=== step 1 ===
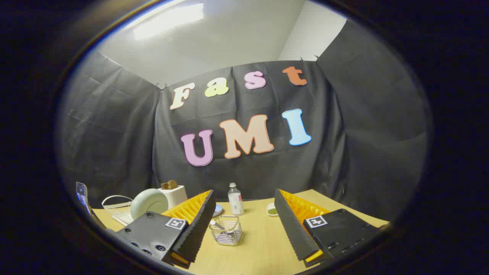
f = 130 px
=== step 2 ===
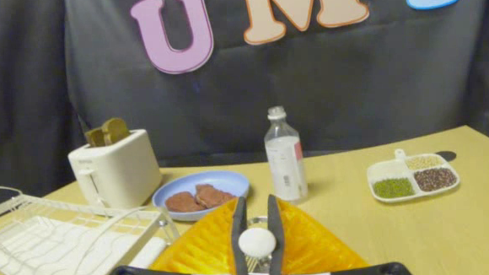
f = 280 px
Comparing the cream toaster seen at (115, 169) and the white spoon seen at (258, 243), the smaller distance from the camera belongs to the white spoon.
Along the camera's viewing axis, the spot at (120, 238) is 0.408 meters out.
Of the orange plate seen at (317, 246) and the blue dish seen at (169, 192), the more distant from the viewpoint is the blue dish.
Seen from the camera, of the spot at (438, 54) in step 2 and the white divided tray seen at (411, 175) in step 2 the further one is the spot at (438, 54) in step 2.
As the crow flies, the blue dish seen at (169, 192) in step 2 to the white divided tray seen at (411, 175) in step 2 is 0.480 meters.
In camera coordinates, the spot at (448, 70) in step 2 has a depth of 0.541 meters.
